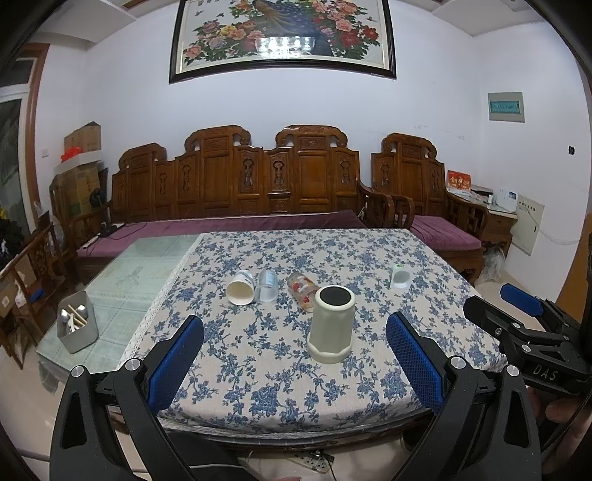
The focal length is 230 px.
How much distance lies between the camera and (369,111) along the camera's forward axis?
1.443 metres

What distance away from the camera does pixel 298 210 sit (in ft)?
5.314

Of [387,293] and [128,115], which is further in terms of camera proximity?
[128,115]

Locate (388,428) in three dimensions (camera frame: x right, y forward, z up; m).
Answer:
(0.193, 0.336, -0.367)

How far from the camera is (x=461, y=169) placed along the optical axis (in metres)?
1.579

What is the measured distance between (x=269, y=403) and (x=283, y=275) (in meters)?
0.408

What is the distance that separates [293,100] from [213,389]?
1.734 m

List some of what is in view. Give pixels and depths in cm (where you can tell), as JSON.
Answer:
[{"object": "pale grey-green cup", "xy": [330, 326], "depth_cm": 35.8}, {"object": "carved wooden sofa", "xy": [237, 185], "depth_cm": 157.5}, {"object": "floral tablecloth", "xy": [259, 370], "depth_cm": 38.0}, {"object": "metal holder", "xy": [77, 328]}, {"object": "small white cup", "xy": [400, 276], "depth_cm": 59.7}, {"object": "white paper cup", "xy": [241, 288], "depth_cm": 54.2}]

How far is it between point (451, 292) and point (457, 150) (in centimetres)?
171.8

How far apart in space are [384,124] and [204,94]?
1422 millimetres

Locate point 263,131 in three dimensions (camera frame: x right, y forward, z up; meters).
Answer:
(-0.239, 1.495, 0.881)

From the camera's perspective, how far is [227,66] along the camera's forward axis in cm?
124.2

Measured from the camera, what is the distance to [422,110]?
4.641 feet

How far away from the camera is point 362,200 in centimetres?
152.2

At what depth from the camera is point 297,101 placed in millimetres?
1410

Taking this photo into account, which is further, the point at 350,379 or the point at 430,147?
the point at 430,147

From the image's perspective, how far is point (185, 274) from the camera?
671 mm

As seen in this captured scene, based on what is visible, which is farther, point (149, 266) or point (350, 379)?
point (149, 266)
